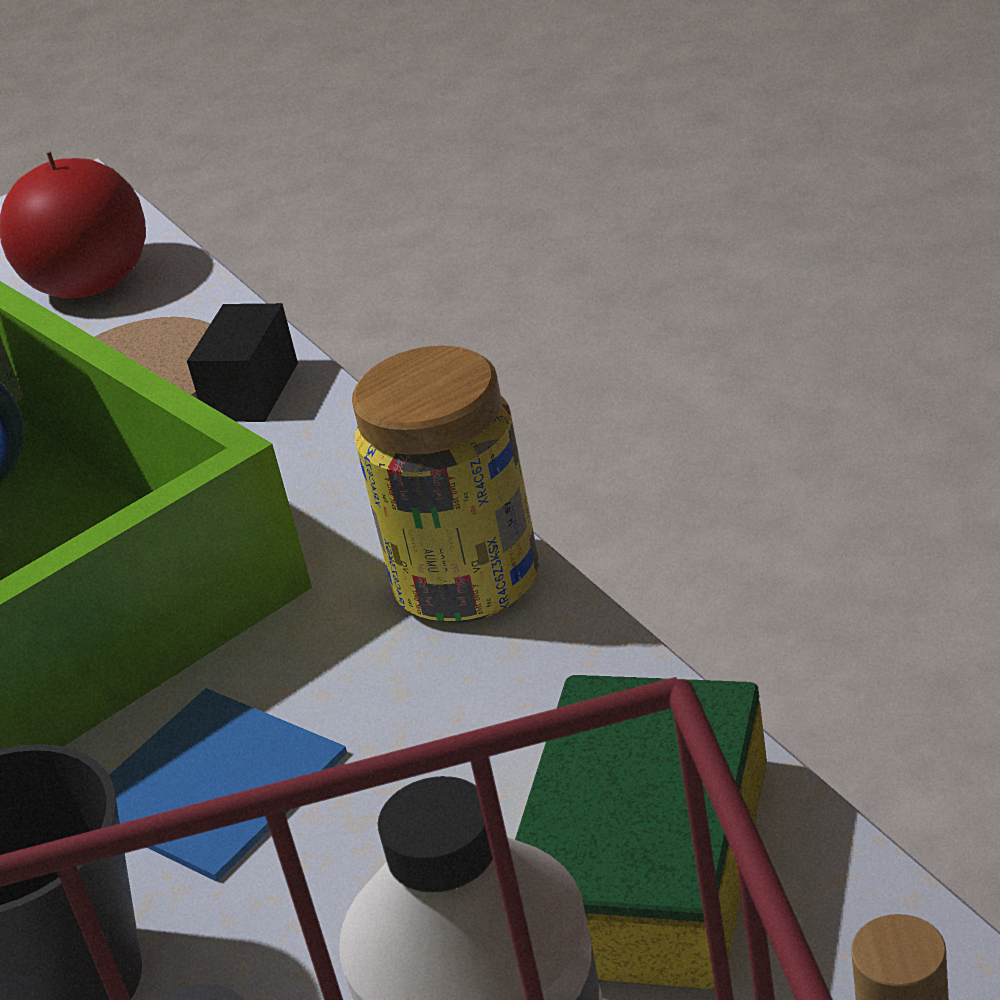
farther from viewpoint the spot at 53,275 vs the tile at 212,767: spot at 53,275
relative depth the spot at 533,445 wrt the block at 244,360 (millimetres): 1270
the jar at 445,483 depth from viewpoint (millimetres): 789
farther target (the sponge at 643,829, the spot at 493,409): spot at 493,409
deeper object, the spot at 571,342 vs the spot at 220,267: spot at 571,342
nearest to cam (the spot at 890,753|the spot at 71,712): spot at 71,712
